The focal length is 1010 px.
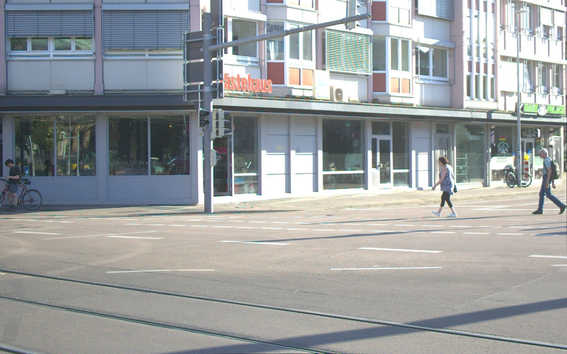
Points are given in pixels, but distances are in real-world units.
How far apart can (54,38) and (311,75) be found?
390 inches

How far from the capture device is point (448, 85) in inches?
1848

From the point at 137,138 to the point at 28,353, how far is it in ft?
105

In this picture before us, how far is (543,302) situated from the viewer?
35.2ft

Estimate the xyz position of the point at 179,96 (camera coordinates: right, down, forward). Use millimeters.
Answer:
(-3412, -2551, 33931)

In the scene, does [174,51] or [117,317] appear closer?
[117,317]

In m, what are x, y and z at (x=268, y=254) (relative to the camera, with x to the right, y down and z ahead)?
(-0.21, 1.28, 16.11)

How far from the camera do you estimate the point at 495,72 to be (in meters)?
49.1

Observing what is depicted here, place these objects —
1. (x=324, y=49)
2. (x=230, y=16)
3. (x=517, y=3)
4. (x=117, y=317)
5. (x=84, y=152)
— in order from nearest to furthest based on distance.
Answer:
(x=117, y=317) → (x=230, y=16) → (x=324, y=49) → (x=84, y=152) → (x=517, y=3)

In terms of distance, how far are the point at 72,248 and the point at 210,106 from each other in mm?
14987

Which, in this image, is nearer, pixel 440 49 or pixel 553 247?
pixel 553 247

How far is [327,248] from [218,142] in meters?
14.8

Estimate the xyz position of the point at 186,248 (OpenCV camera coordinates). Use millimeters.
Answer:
(-1640, 1289, 17454)

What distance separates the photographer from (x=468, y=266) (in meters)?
14.1

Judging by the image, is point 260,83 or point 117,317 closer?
point 117,317

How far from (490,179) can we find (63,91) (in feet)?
79.9

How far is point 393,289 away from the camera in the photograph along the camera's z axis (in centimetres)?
1189

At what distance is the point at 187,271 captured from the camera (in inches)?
540

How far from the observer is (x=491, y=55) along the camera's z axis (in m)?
48.7

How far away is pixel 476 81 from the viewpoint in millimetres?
47581

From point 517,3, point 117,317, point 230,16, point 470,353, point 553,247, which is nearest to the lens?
point 470,353

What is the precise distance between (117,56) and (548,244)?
20.8 meters

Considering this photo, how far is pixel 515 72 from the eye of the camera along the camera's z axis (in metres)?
51.1
